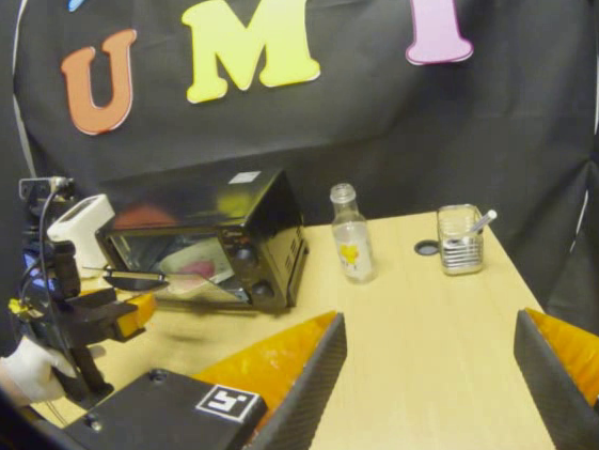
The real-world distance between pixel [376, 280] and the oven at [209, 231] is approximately 0.308 m.
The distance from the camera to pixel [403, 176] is 0.833 m.
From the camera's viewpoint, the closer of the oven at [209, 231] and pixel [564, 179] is the oven at [209, 231].
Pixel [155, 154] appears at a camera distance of 0.854 m.
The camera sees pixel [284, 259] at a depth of 0.603 m.
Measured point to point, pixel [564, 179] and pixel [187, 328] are 1.026 m apart.
